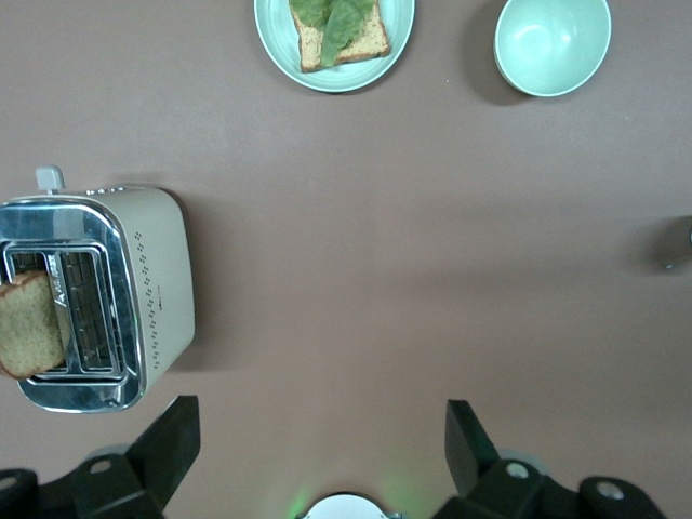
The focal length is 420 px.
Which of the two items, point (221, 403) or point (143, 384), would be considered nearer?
point (143, 384)

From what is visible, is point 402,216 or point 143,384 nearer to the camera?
point 143,384

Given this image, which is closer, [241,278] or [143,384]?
[143,384]

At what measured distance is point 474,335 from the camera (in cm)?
64.1

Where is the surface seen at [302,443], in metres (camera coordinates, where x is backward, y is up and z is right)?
(-0.693, -0.298, -0.078)

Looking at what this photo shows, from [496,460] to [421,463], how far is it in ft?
2.135

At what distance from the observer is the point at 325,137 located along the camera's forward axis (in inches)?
22.78

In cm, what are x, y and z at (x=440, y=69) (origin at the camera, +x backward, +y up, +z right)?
(-55.4, 25.9, 12.1)

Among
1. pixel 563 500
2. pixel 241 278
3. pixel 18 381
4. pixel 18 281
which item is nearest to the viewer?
pixel 563 500

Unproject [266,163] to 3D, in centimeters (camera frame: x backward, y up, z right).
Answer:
(-58.9, 14.1, -11.7)

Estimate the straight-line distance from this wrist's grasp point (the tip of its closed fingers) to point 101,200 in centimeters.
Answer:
40.1

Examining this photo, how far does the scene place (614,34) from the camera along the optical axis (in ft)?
1.770

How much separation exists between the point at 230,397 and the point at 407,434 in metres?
0.293

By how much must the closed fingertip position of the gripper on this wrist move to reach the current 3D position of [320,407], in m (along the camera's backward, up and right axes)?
(-0.511, -0.168, -0.036)

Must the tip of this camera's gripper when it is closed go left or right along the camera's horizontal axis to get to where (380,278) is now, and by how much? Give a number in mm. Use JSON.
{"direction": "right", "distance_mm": 56}

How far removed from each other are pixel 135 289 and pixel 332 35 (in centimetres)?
37.9

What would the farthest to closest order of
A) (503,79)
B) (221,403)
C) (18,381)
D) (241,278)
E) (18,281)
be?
(221,403) > (241,278) > (503,79) > (18,381) > (18,281)

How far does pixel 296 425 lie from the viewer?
0.685 m

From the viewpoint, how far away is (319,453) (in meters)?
0.696

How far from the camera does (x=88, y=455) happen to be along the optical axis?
0.707 meters

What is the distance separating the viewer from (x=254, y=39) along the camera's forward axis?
0.551m

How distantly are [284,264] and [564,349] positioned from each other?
449mm

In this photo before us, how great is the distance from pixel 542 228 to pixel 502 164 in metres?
0.110

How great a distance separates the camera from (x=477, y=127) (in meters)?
0.570

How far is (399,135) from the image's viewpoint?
22.66 inches

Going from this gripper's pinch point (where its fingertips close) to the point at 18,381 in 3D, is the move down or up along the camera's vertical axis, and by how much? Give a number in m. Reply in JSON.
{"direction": "down", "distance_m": 0.072}

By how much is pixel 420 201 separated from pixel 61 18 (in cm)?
53.7
